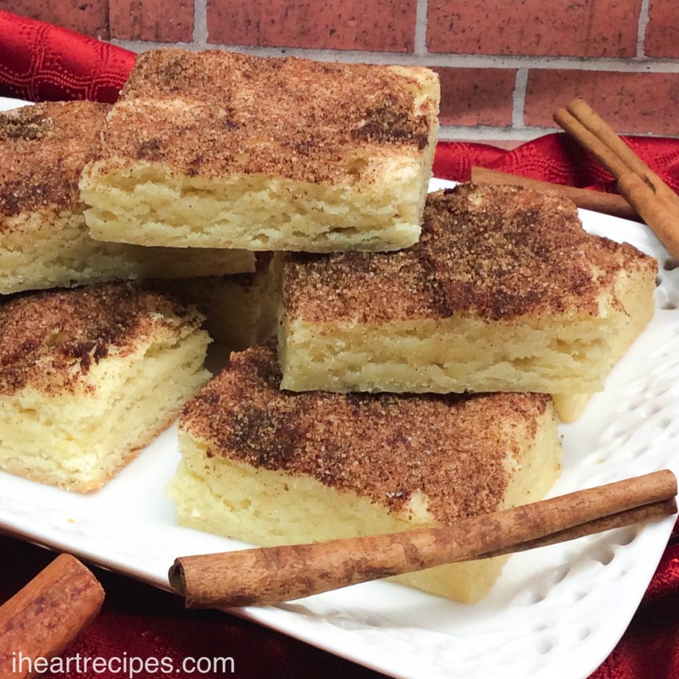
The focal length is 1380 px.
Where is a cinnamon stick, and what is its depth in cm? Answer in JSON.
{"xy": [414, 544], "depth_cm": 23.0}
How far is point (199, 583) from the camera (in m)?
0.219
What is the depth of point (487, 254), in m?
0.266
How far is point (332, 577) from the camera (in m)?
0.226
